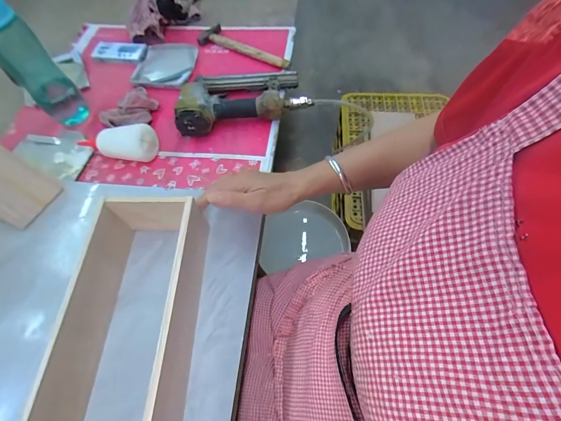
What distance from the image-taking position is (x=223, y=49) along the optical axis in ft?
2.325

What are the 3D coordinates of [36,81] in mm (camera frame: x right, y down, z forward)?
(-466, -247, 573)

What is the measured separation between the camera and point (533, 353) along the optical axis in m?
0.136

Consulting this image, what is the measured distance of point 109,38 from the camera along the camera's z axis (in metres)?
0.786

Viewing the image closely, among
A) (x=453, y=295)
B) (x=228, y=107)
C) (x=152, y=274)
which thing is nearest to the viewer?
(x=453, y=295)

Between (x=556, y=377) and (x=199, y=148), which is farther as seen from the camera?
(x=199, y=148)

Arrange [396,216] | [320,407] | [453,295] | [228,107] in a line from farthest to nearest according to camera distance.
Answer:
[228,107], [320,407], [396,216], [453,295]

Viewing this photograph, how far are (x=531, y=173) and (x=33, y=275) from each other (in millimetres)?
587

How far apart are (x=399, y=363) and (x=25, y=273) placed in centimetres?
52.1

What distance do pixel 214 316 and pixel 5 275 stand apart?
0.320m

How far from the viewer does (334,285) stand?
0.425 m

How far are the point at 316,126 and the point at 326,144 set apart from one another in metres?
0.115

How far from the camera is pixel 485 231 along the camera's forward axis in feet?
0.560

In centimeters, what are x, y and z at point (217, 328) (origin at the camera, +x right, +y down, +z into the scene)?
(-8.3, 15.5, 39.2)

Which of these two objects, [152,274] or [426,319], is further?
[152,274]

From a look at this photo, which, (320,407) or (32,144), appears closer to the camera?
(320,407)

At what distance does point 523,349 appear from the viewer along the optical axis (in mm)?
141

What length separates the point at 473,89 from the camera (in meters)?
0.292

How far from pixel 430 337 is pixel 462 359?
0.019 m

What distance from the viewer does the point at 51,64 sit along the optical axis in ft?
1.851

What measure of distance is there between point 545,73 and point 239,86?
521mm

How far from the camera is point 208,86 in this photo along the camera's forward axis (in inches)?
23.67

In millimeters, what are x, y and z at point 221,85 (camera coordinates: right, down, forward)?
(-121, -255, 612)
